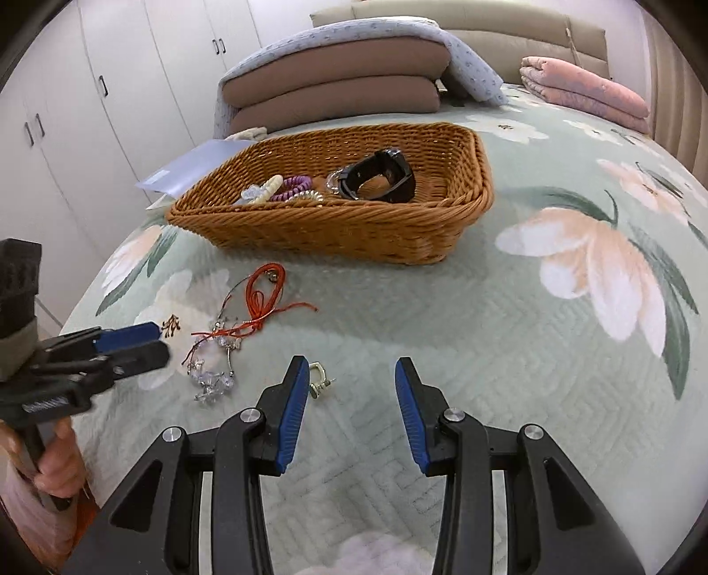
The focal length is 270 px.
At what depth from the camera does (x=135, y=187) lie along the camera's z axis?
86.6 centimetres

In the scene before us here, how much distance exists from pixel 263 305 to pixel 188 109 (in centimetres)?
151.8

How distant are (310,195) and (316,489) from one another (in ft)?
0.73

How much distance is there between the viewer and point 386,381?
0.14 m

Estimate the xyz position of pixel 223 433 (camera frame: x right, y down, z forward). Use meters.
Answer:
(-0.037, 0.040, 0.064)

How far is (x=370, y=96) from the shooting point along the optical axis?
1.710 feet

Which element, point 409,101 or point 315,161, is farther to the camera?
point 409,101

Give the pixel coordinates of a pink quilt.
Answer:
(584, 89)

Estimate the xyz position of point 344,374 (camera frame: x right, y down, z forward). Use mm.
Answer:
(-4, 43, 144)

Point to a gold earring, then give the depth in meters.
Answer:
(321, 383), 0.142 meters

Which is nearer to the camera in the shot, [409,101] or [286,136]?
[286,136]

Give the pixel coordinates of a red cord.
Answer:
[261, 294]

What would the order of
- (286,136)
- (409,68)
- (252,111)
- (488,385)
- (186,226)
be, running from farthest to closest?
1. (252,111)
2. (409,68)
3. (286,136)
4. (186,226)
5. (488,385)

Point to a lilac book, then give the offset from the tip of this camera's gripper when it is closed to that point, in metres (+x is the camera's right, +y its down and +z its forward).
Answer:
(195, 170), offset (-0.319, -0.287, 0.312)

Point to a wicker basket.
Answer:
[336,226]

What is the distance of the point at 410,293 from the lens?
0.563 feet

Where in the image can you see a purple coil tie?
(294, 184)

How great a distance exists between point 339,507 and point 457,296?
0.452 feet

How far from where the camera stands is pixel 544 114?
1.638ft

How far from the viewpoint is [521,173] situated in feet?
0.84

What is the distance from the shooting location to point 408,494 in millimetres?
97

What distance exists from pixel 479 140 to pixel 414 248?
12.6cm

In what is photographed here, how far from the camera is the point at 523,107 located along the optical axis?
552 mm
